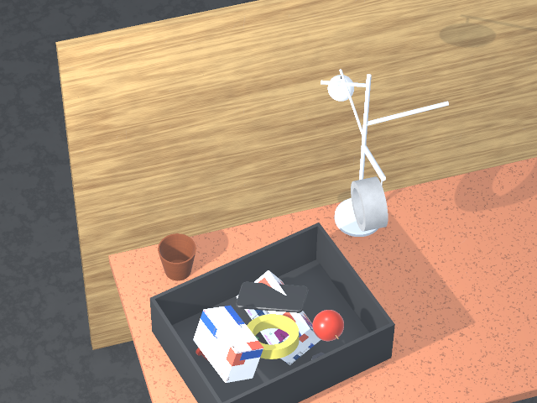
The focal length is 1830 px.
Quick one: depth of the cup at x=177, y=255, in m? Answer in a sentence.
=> The camera is 3.91 m from the cup at x=177, y=255.
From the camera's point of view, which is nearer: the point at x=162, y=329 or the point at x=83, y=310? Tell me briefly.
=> the point at x=162, y=329
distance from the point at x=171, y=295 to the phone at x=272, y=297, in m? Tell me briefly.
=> About 0.21 m.
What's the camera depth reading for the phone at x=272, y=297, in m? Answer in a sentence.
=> That's 3.74 m.
